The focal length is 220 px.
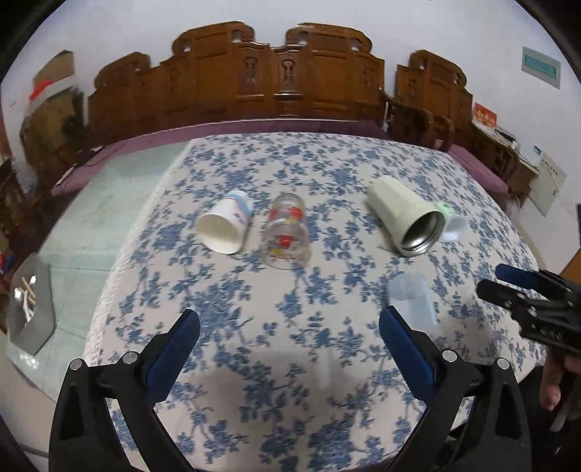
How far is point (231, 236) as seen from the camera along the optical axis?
0.990ft

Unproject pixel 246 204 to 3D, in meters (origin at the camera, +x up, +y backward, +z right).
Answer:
(0.065, -0.336, -0.067)

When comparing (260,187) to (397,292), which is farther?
(260,187)

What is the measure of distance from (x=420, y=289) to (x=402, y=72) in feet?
4.84

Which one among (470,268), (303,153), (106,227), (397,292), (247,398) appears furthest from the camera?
(303,153)

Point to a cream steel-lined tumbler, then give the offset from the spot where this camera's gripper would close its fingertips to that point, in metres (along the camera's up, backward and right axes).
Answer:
(405,215), offset (0.078, -0.155, 0.164)

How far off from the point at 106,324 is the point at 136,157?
2.010ft

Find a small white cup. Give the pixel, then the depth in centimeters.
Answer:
(452, 223), 32.8 centimeters

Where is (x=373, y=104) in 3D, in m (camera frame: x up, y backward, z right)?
(0.885, -1.116, 0.520)

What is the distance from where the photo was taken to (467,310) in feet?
0.84

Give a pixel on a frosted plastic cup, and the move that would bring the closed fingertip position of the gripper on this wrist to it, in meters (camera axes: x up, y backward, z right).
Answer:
(410, 299), offset (-0.039, -0.143, 0.168)

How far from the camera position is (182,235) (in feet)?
1.12

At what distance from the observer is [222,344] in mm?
230

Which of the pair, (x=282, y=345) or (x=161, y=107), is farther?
(x=161, y=107)

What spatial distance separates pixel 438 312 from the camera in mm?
257

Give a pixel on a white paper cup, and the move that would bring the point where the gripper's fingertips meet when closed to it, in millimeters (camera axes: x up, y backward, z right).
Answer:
(225, 226), offset (61, -160, -86)

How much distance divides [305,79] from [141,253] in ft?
4.17

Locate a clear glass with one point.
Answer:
(286, 232)

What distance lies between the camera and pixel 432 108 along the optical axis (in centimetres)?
108.6

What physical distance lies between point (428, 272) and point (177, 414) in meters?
0.39

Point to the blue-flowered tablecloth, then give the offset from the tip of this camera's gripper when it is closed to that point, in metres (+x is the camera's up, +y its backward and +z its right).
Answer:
[290, 363], offset (-0.092, -0.089, 0.001)

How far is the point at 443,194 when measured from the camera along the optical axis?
18.56 inches

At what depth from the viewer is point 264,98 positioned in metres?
1.09
